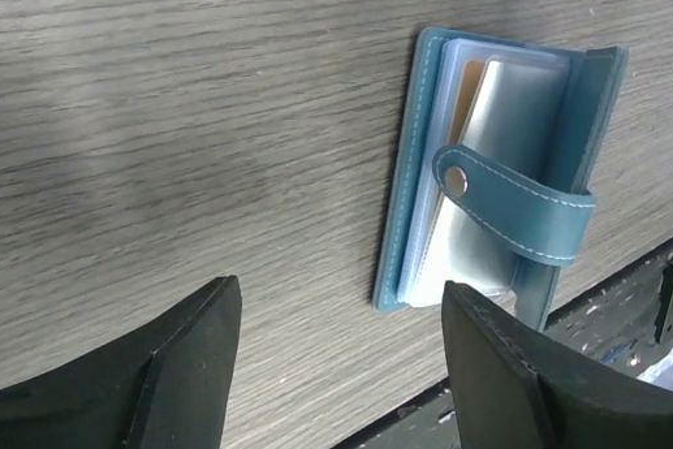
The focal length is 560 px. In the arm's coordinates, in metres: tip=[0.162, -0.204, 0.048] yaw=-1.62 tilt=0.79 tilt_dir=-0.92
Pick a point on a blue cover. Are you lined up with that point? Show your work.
Blue cover: at (530, 206)
Where the gripper would land if lowered vertically: (265, 243)
Error right in the picture ≈ 0.053 m
Error up in the picture ≈ 0.017 m
Picture right, in the arm's axes = (cos(yaw), sin(yaw)) = (cos(-1.62), sin(-1.62)) = (-0.049, -0.999)
Picture up, in the arm's axes = (-sin(yaw), cos(yaw)) = (0.999, -0.049)
Move = error right × picture right + error up × picture up = 0.053 × (-0.049, -0.999) + 0.017 × (0.999, -0.049) = (0.014, -0.054) m
New position = tip + move = (0.162, -0.204) + (0.014, -0.054) = (0.176, -0.258) m
Length of the move = √(0.014² + (-0.054)²) = 0.056 m
Lined up (within 0.02 m)? 0.056 ≥ 0.02, so no
